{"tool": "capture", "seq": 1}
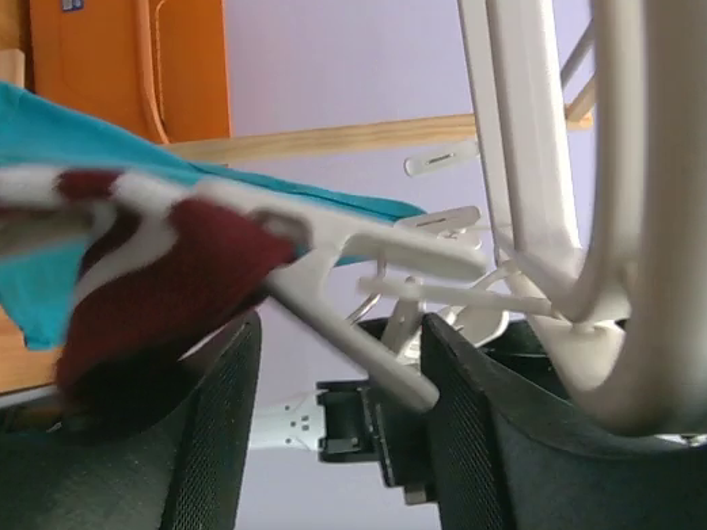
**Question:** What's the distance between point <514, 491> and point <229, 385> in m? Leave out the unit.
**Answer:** 0.061

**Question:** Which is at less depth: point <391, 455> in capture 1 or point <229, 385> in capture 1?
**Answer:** point <229, 385> in capture 1

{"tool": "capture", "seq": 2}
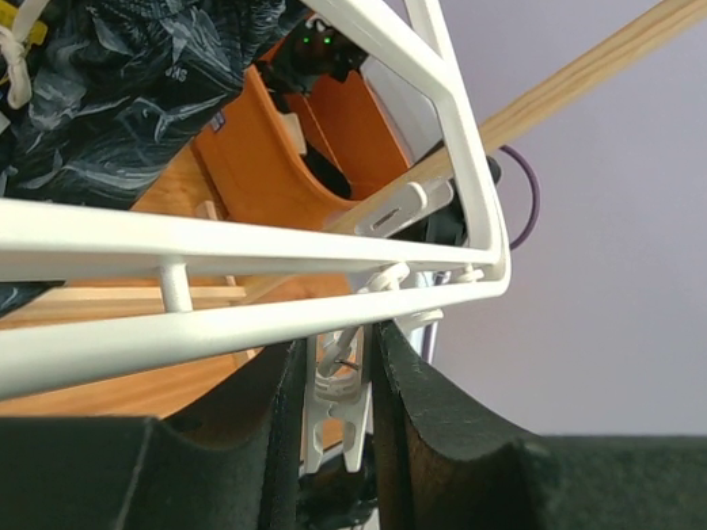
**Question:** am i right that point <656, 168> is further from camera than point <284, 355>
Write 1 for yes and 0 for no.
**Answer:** 1

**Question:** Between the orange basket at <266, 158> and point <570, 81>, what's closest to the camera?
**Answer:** point <570, 81>

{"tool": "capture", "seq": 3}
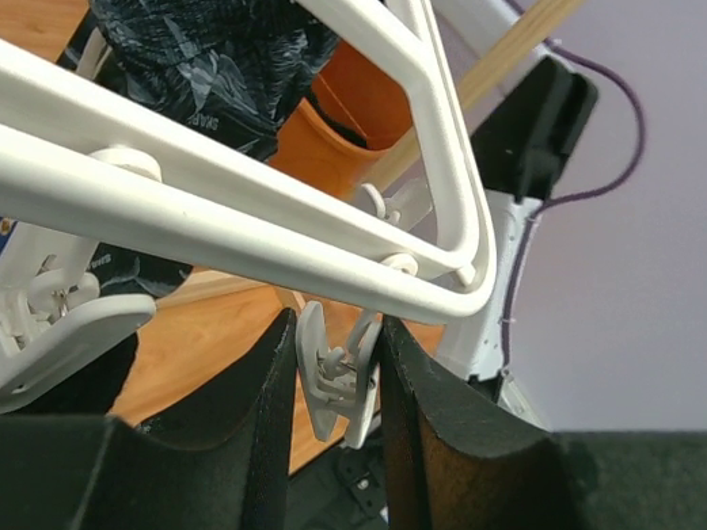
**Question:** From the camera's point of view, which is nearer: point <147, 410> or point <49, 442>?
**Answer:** point <49, 442>

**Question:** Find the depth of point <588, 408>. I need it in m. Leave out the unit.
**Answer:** 0.812

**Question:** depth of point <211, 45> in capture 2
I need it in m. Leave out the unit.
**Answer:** 0.304

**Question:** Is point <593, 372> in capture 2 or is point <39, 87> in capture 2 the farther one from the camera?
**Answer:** point <593, 372> in capture 2

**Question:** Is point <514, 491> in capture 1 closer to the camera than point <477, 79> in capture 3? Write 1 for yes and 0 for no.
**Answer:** 1

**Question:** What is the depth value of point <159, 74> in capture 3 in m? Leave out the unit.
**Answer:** 0.287

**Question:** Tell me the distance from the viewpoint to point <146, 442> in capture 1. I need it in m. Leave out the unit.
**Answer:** 0.065

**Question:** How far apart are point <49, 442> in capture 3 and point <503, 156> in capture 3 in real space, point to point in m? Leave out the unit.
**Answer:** 0.492

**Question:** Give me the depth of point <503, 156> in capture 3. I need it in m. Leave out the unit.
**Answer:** 0.486

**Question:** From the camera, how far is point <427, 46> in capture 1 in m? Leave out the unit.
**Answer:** 0.837

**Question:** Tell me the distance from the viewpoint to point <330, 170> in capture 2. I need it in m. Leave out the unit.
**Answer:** 0.845

